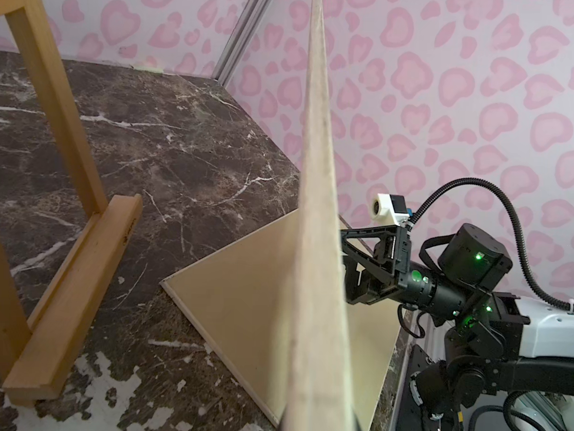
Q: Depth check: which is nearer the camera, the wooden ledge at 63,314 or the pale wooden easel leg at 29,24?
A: the pale wooden easel leg
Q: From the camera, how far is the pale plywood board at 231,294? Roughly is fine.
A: approximately 41 centimetres
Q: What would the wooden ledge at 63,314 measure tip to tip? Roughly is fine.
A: approximately 19 centimetres
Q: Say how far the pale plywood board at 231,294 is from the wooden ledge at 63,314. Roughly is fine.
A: approximately 19 centimetres
